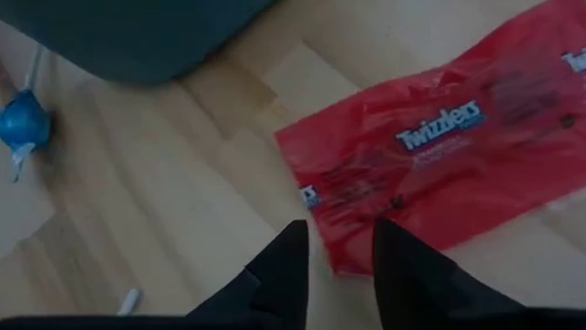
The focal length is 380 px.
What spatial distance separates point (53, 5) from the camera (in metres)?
0.110

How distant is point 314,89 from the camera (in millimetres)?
143

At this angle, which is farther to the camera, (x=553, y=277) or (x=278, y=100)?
(x=278, y=100)

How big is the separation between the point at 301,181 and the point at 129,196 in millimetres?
68

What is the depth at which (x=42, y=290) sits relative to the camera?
0.139 meters

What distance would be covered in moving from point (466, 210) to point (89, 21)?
12.9 cm

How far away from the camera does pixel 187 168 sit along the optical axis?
143mm

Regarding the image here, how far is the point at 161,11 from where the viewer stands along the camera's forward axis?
0.411 ft

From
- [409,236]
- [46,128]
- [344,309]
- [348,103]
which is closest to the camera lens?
[409,236]

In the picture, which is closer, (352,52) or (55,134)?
(352,52)

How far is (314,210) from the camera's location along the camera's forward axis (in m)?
0.123

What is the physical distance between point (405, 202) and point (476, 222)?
0.067 ft

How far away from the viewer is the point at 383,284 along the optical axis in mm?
90

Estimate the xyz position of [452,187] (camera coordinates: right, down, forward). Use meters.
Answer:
(0.048, 0.007, 0.113)

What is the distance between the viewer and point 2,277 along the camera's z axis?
145 mm

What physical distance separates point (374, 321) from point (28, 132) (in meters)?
0.151

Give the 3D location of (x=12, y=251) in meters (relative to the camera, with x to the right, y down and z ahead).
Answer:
(-0.111, 0.034, 0.149)

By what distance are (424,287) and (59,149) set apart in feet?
0.524

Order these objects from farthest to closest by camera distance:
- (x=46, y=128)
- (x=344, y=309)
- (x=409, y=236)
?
(x=46, y=128)
(x=344, y=309)
(x=409, y=236)

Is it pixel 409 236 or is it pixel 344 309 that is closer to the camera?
pixel 409 236

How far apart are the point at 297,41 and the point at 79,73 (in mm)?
106

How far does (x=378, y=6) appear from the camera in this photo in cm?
15.0

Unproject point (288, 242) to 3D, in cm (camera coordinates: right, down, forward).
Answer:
(-0.1, 1.8, 8.8)
